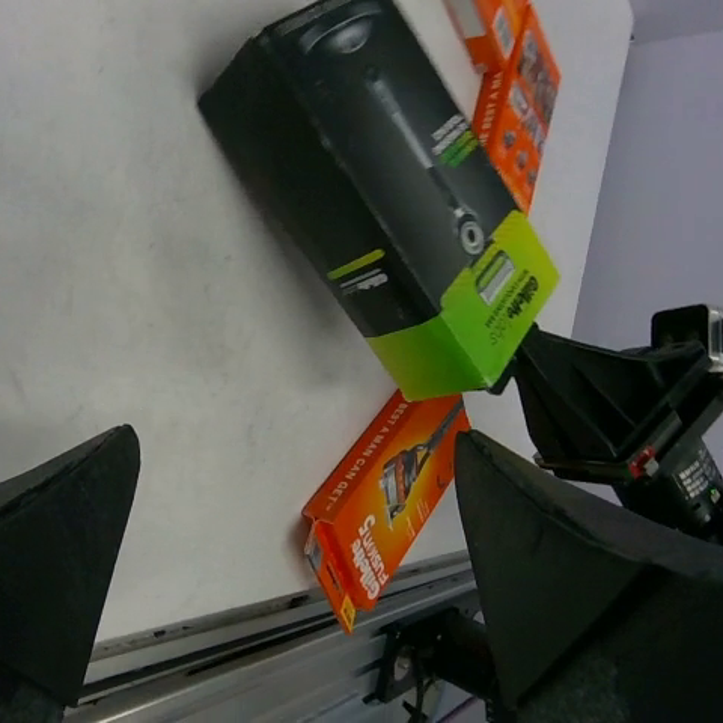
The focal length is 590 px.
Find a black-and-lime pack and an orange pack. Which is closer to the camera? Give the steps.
Black-and-lime pack: at (332, 113), depth ≈ 24.3 cm
Orange pack: at (369, 511), depth ≈ 39.7 cm
Comparison: 24.3 < 39.7
Closer: black-and-lime pack
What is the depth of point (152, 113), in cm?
25.2
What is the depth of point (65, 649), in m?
0.11
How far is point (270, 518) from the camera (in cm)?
35.5
